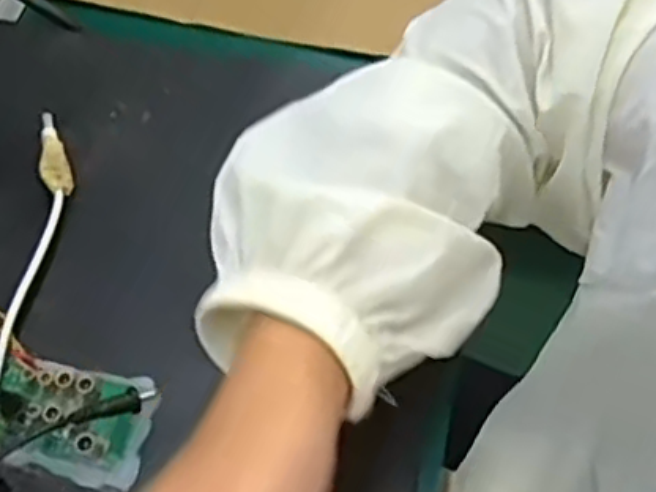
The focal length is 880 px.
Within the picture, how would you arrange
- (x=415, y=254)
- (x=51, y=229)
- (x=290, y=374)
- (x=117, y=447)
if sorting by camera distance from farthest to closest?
(x=51, y=229) → (x=117, y=447) → (x=415, y=254) → (x=290, y=374)

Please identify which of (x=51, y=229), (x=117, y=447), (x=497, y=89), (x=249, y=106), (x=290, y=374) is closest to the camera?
(x=290, y=374)

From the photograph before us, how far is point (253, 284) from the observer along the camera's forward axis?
0.983 feet

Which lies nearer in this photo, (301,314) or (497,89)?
(301,314)

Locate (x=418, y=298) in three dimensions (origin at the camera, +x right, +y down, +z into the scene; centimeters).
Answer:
(3.3, 1.9, 31.6)

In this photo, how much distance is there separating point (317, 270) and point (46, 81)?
11.17 inches

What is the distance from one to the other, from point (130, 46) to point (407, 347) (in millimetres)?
316

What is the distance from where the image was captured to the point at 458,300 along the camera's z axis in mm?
338

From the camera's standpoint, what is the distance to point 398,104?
343 mm

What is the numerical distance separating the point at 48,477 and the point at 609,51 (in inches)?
12.14

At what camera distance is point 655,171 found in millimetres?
320

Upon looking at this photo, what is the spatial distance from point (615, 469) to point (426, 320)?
151 mm

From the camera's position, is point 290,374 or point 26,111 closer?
point 290,374

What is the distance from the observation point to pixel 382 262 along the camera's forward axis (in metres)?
0.305

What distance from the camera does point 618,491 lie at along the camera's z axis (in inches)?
15.70

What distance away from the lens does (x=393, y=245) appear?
1.006ft

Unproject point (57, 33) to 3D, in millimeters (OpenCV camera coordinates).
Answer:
(-163, -128, 543)

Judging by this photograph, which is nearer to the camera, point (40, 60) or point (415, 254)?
point (415, 254)

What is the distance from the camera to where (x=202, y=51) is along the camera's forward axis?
0.544 m

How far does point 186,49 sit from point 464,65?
243mm

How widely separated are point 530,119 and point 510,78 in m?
0.019

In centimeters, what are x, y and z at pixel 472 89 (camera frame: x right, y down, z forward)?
(5.8, -6.3, 34.9)

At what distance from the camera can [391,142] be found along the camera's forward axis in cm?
33.2
